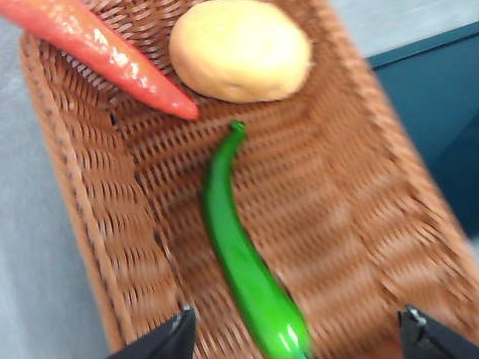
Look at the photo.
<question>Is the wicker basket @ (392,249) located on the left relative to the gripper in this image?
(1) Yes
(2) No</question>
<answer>2</answer>
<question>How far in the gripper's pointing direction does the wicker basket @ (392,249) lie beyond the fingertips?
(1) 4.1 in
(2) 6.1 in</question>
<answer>2</answer>
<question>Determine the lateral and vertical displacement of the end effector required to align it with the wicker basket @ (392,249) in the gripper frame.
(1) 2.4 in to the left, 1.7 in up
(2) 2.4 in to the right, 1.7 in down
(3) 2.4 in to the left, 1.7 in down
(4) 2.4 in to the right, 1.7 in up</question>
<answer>2</answer>
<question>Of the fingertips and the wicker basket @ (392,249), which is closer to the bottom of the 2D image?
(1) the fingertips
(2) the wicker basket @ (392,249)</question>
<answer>1</answer>
